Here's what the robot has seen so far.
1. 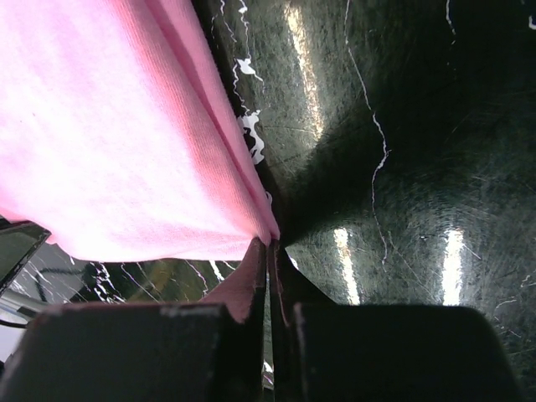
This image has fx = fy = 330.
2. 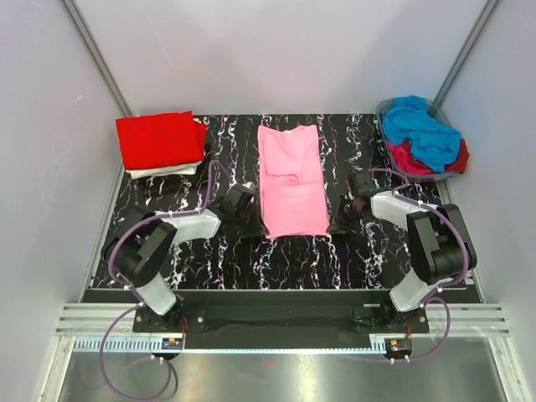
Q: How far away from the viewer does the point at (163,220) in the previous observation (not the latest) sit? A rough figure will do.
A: Its depth is about 0.15 metres.
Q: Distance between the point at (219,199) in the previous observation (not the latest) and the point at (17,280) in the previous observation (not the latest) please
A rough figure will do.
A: About 0.46 metres.
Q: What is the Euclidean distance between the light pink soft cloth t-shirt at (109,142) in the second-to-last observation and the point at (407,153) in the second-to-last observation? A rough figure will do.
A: My estimate is 0.11 metres.
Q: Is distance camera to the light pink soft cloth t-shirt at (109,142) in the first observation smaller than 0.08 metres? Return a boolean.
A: False
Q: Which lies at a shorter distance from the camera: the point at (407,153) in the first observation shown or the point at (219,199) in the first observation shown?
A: Looks like the point at (407,153) in the first observation shown.
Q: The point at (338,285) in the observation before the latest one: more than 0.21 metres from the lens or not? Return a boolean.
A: False
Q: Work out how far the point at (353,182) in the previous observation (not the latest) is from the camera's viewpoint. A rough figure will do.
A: Roughly 0.11 metres.
